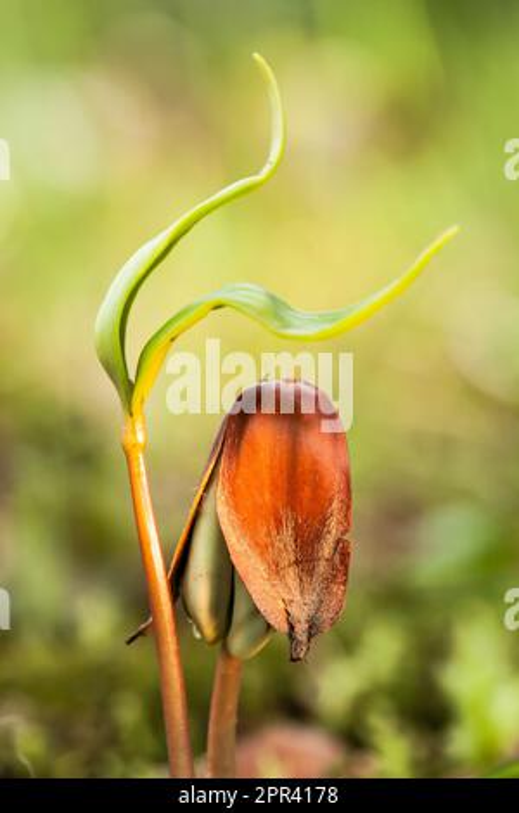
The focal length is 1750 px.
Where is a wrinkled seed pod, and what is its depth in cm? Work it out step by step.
Position in the image: (286, 505)
Edge pixels: (275, 381), (300, 658)
Span in the image = √((300 − 275)² + (658 − 381)²) = 278 px
True span ≈ 1.5 cm
Distance from the camera = focal length × true span ÷ span in the image = 1750 × 1.5 ÷ 278 = 9.4 cm
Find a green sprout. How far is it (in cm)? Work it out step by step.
Position in the image: (153, 365)
Edge pixels: (173, 775), (267, 64)
Span in the image = √((267 − 173)² + (775 − 64)²) = 717 px
True span ≈ 3.8 cm
Distance from the camera = focal length × true span ÷ span in the image = 1750 × 3.8 ÷ 717 = 9.3 cm
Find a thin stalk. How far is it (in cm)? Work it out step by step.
Position in the image: (158, 604)
Edge pixels: (130, 417), (189, 777)
Span in the image = √((189 − 130)² + (777 − 417)²) = 365 px
True span ≈ 2.0 cm
Distance from the camera = focal length × true span ÷ span in the image = 1750 × 2.0 ÷ 365 = 9.6 cm
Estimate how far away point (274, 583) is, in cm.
9.5
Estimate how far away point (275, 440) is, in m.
0.095
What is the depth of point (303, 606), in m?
0.095
